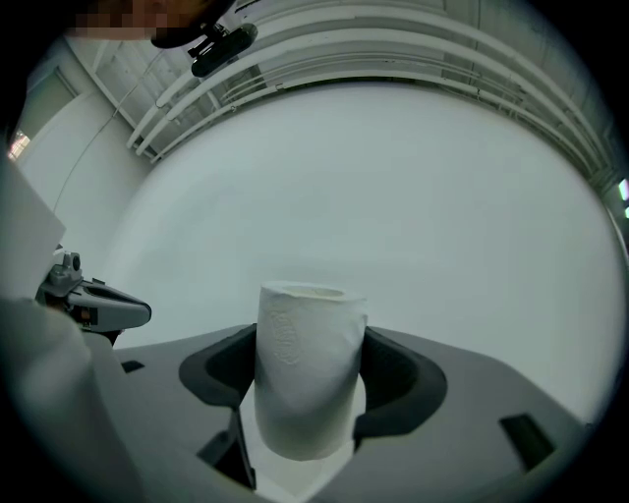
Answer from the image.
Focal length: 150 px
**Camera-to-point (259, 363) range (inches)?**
approx. 3.5 inches

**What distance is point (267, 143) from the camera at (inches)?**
approx. 15.9 inches

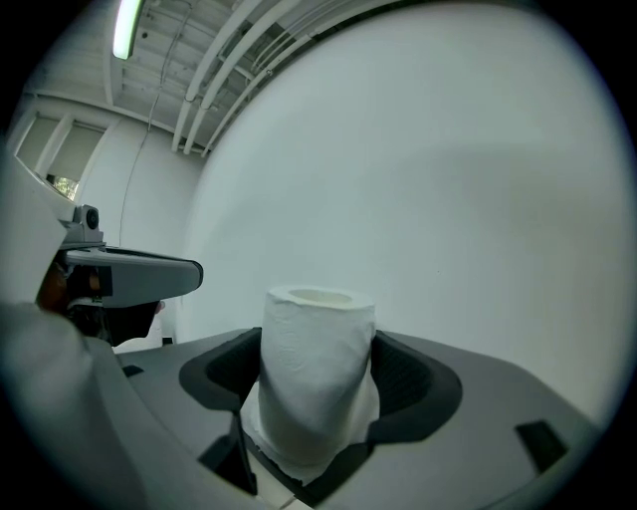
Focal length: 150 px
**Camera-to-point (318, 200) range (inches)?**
approx. 7.5 inches

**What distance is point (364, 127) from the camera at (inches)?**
approx. 6.4 inches

